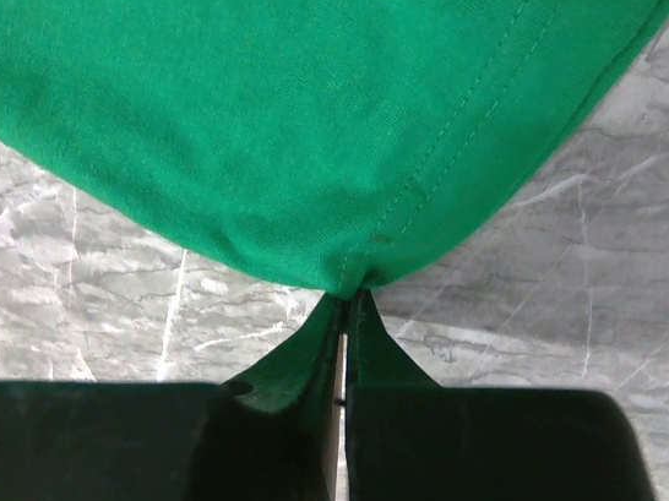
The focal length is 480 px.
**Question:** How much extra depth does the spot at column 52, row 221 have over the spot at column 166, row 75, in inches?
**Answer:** 2.0 in.

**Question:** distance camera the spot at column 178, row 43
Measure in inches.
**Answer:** About 4.6 in.

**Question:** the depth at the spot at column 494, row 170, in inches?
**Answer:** That's 4.4 in.

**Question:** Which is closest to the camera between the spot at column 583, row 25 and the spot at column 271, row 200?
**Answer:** It's the spot at column 583, row 25.

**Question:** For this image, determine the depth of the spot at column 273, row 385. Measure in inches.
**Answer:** It's about 3.1 in away.

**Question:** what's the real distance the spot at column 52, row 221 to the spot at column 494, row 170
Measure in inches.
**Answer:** About 5.8 in apart.

